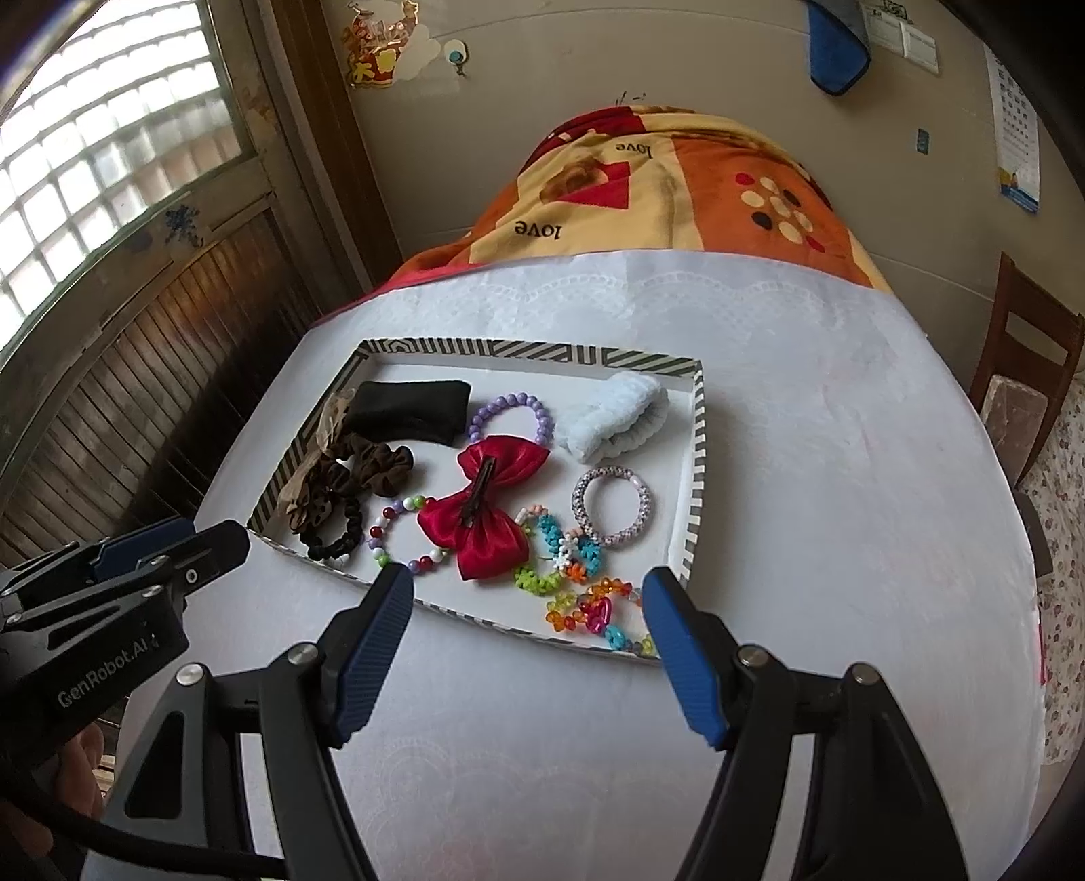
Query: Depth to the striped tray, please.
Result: About 36.5 cm.
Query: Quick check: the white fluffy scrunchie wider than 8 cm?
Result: No.
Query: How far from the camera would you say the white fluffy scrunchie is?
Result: About 28.5 cm.
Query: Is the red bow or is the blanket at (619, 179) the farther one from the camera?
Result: The blanket.
